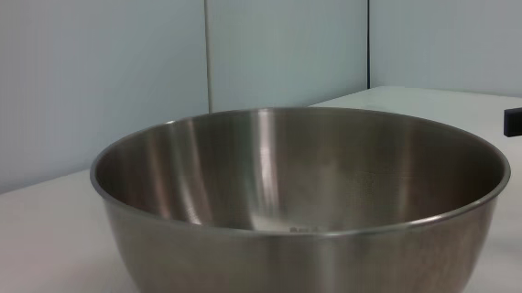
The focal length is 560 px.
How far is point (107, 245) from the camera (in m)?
0.41
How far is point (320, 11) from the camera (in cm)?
85.2
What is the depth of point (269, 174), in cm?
39.8
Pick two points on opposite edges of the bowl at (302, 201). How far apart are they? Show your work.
Real span ≈ 16.9 cm
Opposite edges: (103, 200), (496, 200)
Span in pixels = 496 - 103 = 393 px
